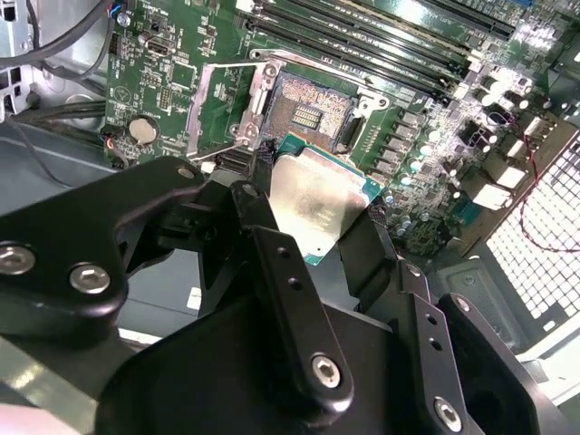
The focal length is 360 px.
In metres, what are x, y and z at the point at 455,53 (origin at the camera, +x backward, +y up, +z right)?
(-0.231, 0.106, 0.108)

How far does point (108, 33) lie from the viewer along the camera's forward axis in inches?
8.23

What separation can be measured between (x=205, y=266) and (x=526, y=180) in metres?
0.249

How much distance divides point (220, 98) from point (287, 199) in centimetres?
14.5

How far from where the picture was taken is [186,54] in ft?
0.791

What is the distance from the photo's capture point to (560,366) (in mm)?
200

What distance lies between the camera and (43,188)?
24.7 centimetres

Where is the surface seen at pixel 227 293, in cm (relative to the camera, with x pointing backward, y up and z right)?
(-9.6, -2.1, -1.6)

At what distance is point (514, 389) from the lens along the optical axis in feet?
0.289

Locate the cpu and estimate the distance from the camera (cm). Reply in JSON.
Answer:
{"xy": [316, 198], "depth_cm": 14.6}

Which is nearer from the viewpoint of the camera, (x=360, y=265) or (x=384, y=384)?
(x=384, y=384)

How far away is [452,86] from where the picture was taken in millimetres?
236

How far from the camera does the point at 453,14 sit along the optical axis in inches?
8.64

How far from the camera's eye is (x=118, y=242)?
7.9 centimetres

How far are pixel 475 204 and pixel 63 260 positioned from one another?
30.1cm

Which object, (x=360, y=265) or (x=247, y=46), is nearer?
(x=360, y=265)

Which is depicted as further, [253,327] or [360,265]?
[360,265]

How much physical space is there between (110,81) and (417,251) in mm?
292
